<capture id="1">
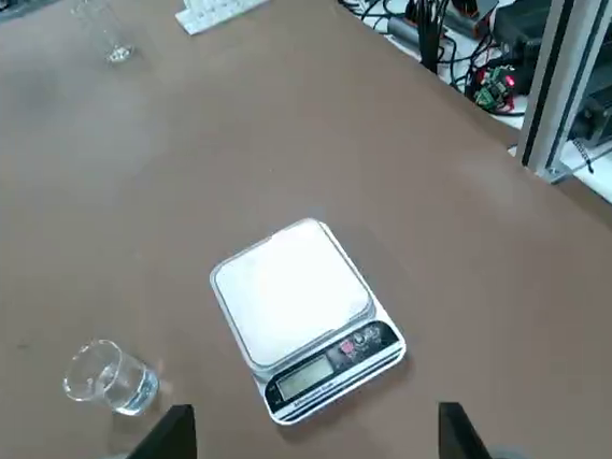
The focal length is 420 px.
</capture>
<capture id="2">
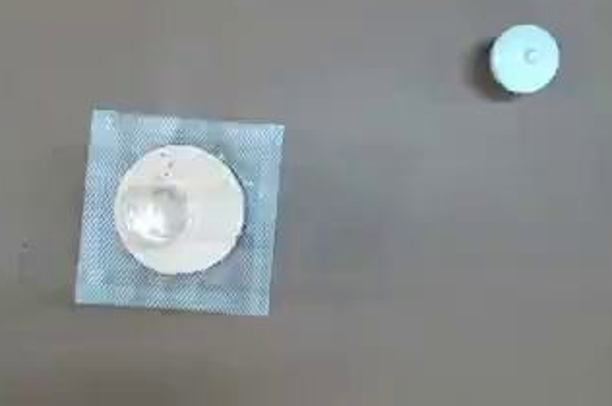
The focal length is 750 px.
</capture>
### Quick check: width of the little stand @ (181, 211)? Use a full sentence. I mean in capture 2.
For the little stand @ (181, 211), the width is 0.084 m.

